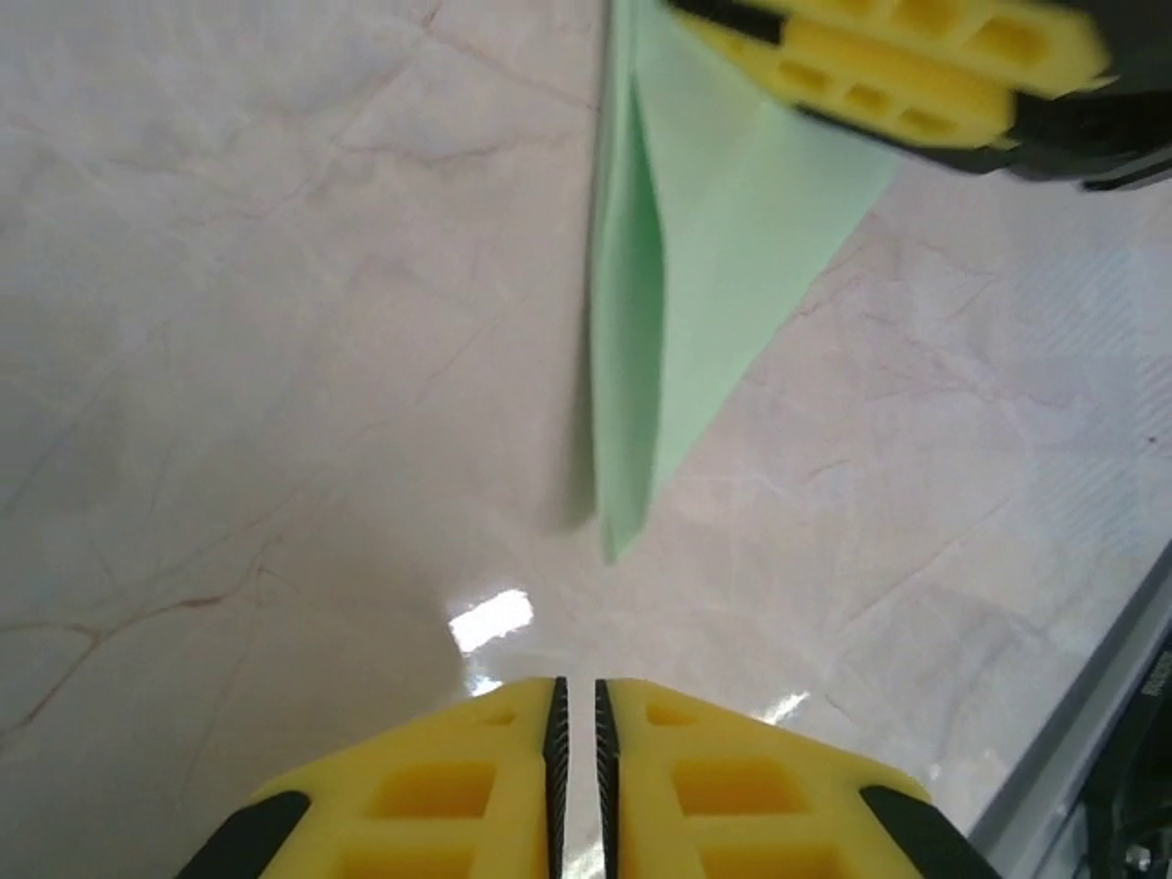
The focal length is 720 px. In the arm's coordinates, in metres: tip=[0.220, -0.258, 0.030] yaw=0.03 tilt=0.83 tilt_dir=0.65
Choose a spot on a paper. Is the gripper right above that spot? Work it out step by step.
Paper: pixel (729, 196)
Where the gripper would land: (506, 681)
Gap right in the image: about 0.049 m
Gap up in the image: about 0.080 m
Image right, in the arm's axes = (cos(yaw), sin(yaw)) = (cos(0.03), sin(0.03)) = (1.000, 0.030)
Image up, in the arm's axes = (-sin(yaw), cos(yaw)) = (-0.030, 1.000)
Move = gap right * image right + gap up * image up = 0.049 * (1.000, 0.030) + 0.080 * (-0.030, 1.000) = (0.047, 0.081) m
Goal = tip + move = (0.220, -0.258) + (0.047, 0.081) = (0.267, -0.177) m
Distance to move = sqrt(0.047^2 + 0.081^2) = 0.094 m
Lined up (within 0.02 m)? 0.094 >= 0.02, so no
